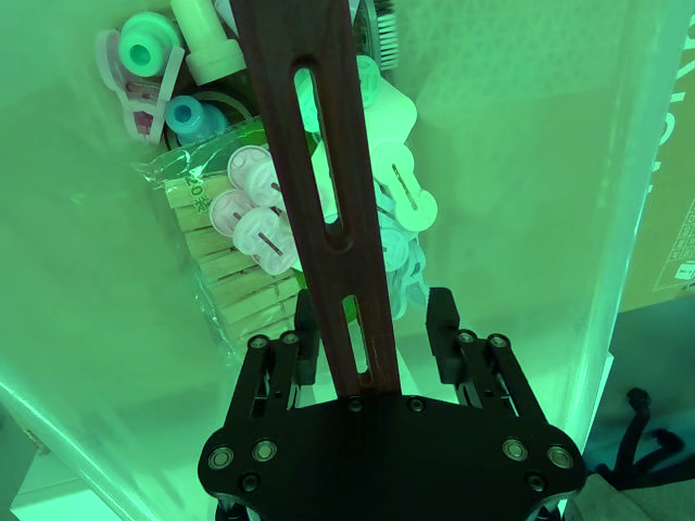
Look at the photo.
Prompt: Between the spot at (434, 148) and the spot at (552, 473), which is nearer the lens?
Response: the spot at (552, 473)

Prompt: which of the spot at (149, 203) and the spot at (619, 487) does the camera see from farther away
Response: the spot at (619, 487)

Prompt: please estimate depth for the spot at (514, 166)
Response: 11.5 inches

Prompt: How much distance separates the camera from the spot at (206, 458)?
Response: 4.3 inches

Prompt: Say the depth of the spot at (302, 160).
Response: 3.6 inches

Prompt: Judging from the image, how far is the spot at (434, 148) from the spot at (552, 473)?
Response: 8.3 inches

